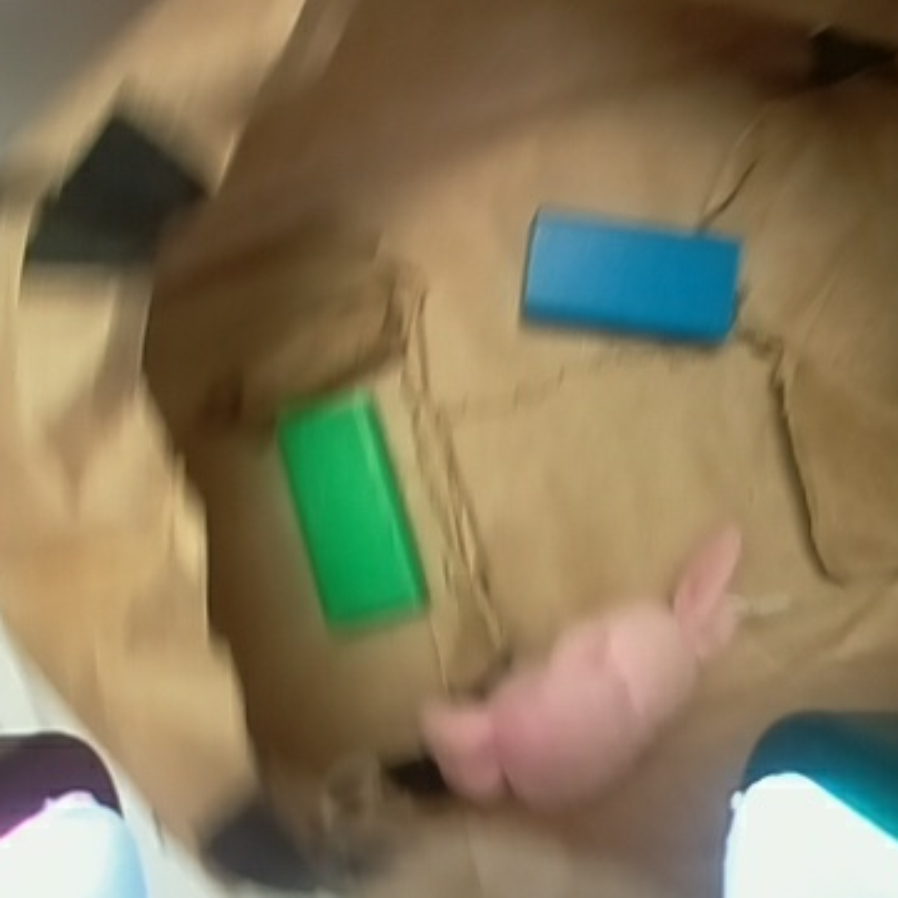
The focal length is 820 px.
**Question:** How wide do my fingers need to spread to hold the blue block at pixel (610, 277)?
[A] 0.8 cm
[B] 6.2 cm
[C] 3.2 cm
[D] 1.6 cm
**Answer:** C

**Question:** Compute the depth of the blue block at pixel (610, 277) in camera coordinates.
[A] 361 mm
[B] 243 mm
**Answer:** B

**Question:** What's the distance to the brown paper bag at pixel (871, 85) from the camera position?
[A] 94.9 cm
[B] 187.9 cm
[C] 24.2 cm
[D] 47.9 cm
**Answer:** C

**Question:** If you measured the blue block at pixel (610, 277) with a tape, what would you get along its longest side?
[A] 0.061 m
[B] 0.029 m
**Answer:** A

